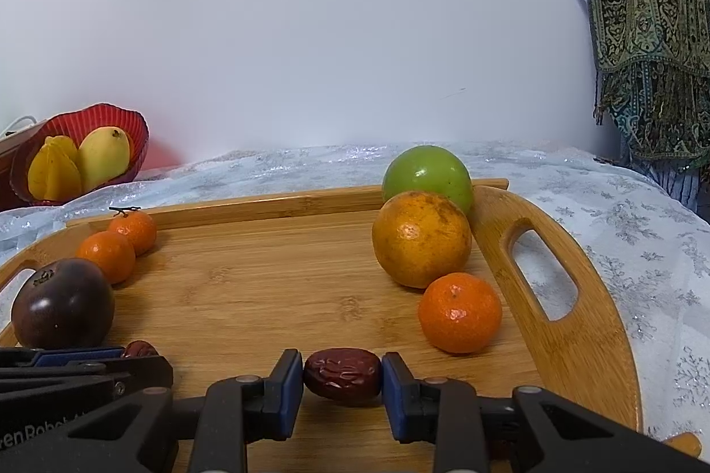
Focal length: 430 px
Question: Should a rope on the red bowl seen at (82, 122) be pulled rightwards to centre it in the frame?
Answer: yes

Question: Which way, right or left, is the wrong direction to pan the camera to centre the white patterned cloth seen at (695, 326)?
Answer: left

